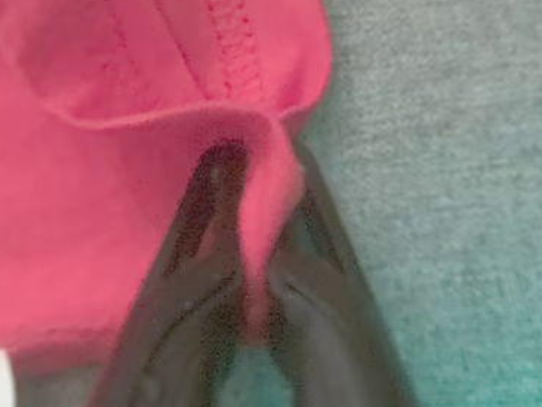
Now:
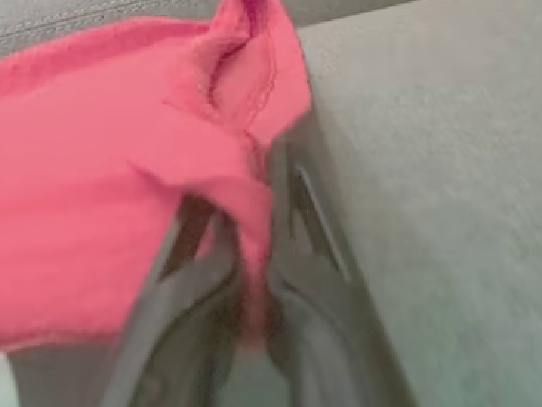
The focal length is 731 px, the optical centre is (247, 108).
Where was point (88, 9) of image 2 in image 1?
out of view
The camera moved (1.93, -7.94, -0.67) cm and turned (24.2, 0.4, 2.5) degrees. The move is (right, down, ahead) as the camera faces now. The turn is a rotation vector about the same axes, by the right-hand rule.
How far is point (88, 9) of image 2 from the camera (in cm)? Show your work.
In image 1: out of view, so can't triangulate
Depth by eye ≈ 49.0 cm
